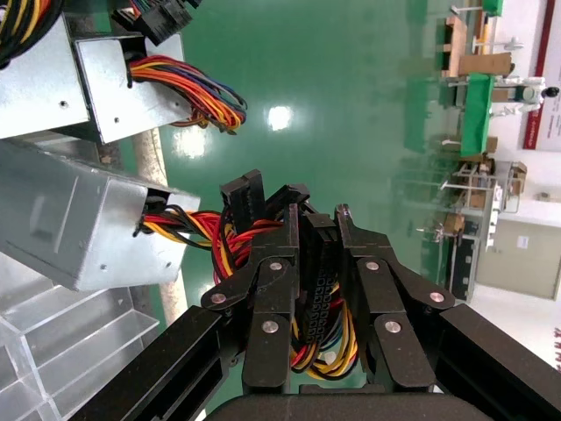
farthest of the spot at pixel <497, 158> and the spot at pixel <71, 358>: The spot at pixel <497, 158>.
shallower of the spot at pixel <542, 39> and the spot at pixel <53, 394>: The spot at pixel <53, 394>.
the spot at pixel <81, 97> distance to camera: 0.250 m.
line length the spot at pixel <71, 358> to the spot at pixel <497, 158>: 6.725 m.
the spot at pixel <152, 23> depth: 0.264 m.
